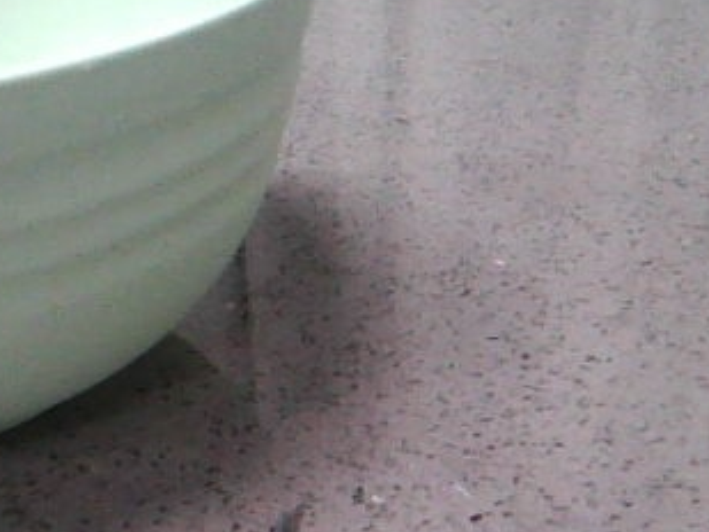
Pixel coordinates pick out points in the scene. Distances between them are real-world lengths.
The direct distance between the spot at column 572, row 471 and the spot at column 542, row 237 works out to 0.110 m.
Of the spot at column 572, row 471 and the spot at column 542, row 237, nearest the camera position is the spot at column 572, row 471.
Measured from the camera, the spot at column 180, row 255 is 0.209 m away.
